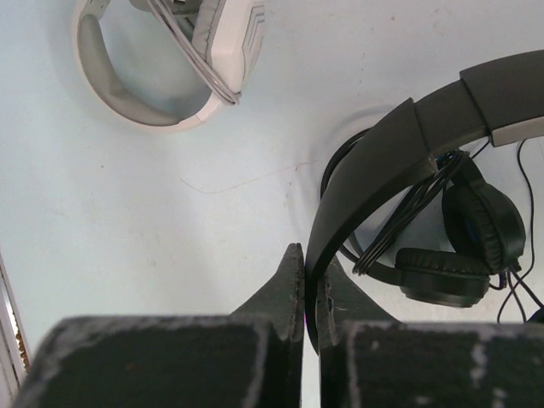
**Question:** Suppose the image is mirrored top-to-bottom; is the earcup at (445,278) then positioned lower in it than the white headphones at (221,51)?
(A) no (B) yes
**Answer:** A

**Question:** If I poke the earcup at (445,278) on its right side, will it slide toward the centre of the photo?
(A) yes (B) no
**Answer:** A

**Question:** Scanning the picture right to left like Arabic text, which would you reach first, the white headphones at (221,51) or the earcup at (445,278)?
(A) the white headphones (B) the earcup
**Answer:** B

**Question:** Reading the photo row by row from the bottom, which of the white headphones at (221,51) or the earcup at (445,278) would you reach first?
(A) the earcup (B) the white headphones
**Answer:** A

